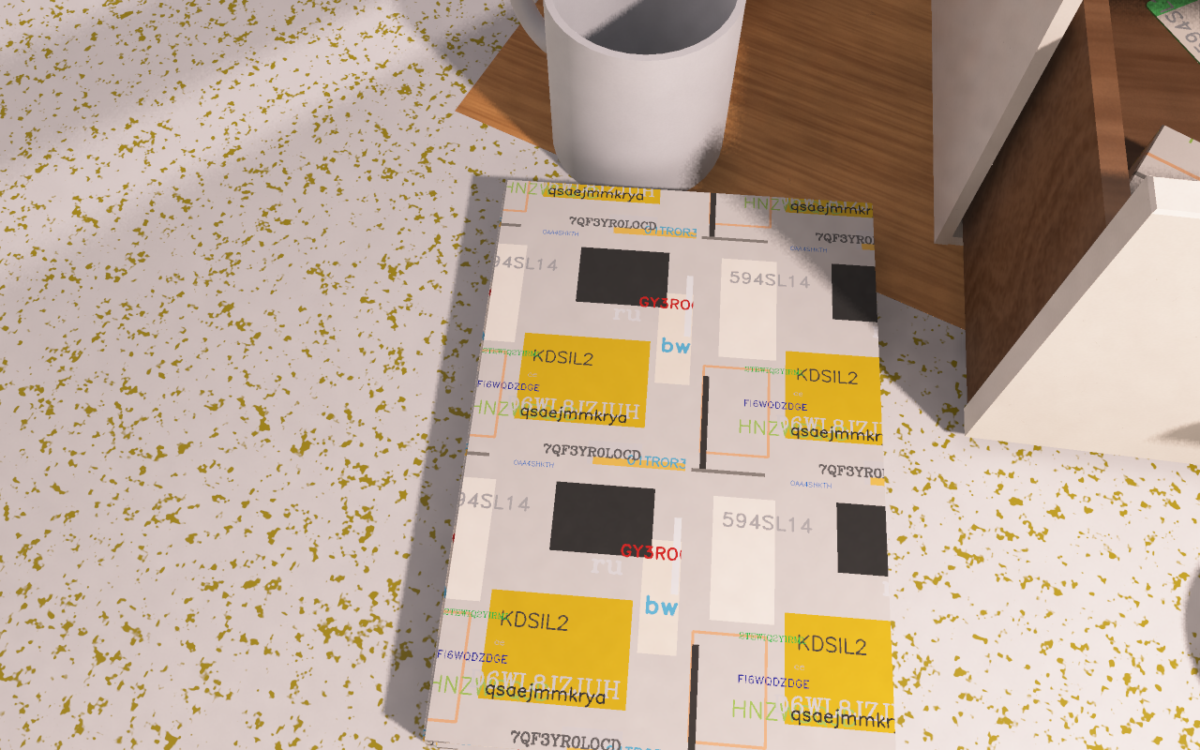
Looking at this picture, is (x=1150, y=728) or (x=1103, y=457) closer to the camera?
(x=1150, y=728)

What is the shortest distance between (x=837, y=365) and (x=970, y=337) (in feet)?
0.197

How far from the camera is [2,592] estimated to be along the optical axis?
374 millimetres

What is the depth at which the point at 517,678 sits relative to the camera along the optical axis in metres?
0.339

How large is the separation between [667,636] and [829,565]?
62 millimetres

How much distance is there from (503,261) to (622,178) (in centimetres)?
6.6

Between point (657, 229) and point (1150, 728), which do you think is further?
point (657, 229)

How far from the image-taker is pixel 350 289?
1.412ft

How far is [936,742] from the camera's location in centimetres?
35.0

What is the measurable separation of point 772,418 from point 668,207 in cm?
10.2

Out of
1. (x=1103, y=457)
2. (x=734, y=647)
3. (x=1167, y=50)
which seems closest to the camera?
(x=734, y=647)

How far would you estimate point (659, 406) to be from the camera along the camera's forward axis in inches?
15.06

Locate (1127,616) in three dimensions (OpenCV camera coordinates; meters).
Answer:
(0.192, 0.088, 0.369)

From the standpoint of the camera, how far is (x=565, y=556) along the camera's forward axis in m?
0.358

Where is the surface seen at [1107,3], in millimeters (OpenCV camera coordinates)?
(163, -120, 327)

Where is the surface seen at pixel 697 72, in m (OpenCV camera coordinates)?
(0.037, -0.114, 0.383)

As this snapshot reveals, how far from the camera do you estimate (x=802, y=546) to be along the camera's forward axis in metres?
0.359

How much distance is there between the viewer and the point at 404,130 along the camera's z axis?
467 mm

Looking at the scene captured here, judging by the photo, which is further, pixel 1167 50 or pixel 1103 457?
pixel 1167 50

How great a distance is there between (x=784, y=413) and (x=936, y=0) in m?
0.243

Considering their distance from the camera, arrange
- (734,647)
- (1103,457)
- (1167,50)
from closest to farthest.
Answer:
(734,647) → (1103,457) → (1167,50)

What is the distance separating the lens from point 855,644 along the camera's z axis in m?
0.344

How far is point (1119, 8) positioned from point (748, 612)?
1.157 feet
